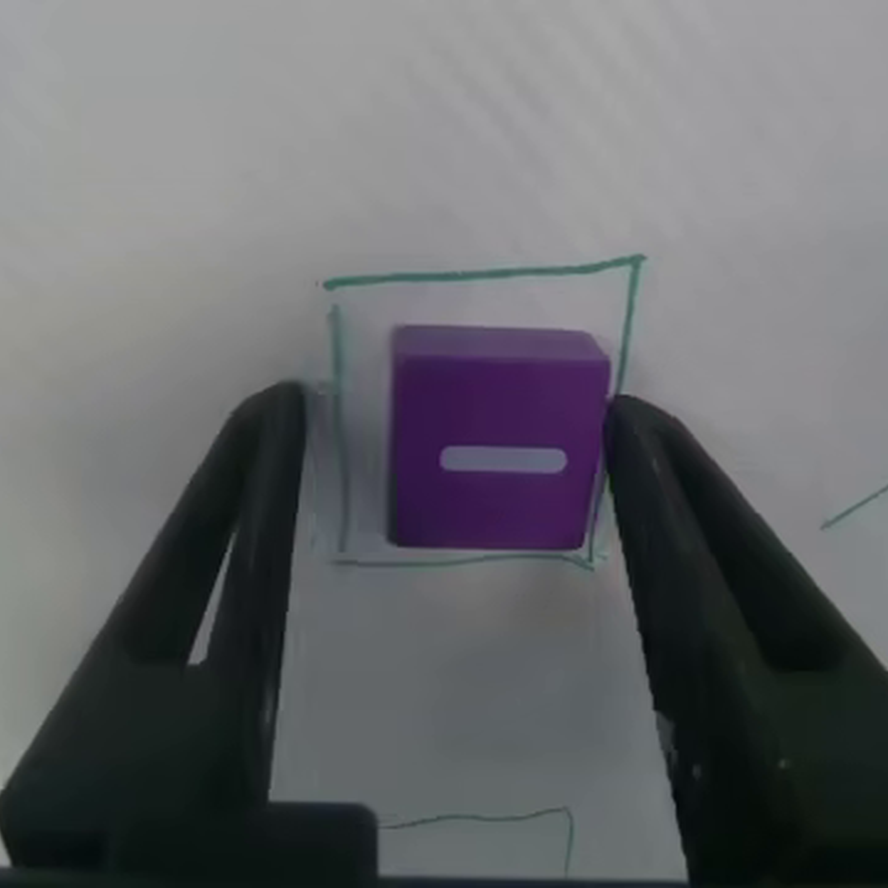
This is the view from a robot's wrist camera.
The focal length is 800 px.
Prompt: the purple block how wide
Answer in centimeters. No need to be exact.
Response: Approximately 3 cm

